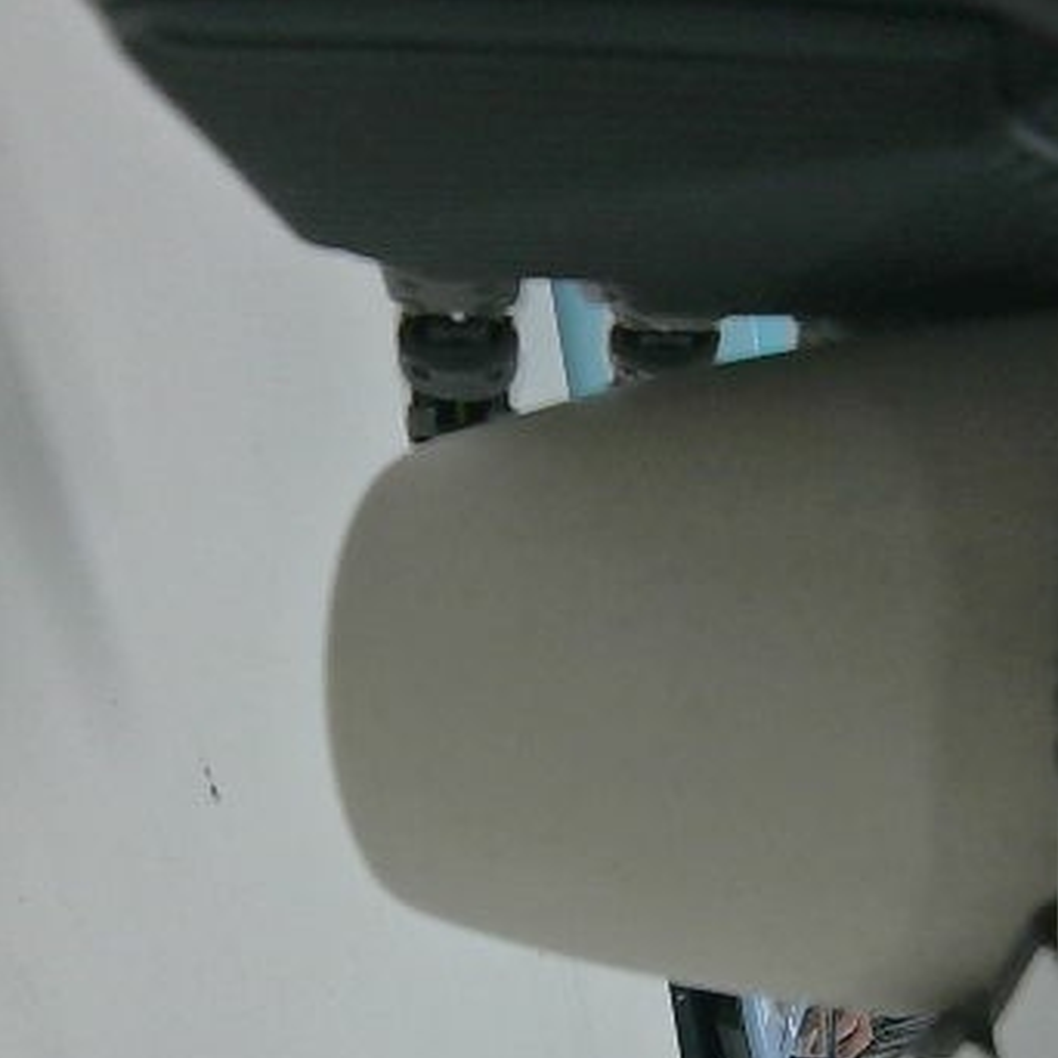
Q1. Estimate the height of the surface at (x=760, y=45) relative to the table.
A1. Relative to the table, the height of the surface at (x=760, y=45) is 8.2 inches.

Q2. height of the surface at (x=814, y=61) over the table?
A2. The surface at (x=814, y=61) is 8.3 inches above the table.

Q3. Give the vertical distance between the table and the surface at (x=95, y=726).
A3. Measured up from the table, the surface at (x=95, y=726) is at 0.0 inches.

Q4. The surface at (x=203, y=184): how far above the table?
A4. Measured up from the table, the surface at (x=203, y=184) is at 0.0 inches.

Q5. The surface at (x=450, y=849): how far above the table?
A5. The surface at (x=450, y=849) is 6.5 inches above the table.

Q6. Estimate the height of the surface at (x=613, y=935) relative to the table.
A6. The surface at (x=613, y=935) is 7.1 inches above the table.

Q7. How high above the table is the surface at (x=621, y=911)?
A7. Measured up from the table, the surface at (x=621, y=911) is at 7.2 inches.

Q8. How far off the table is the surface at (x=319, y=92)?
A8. Measured up from the table, the surface at (x=319, y=92) is at 7.2 inches.

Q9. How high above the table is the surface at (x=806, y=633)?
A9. The surface at (x=806, y=633) is 8.0 inches above the table.

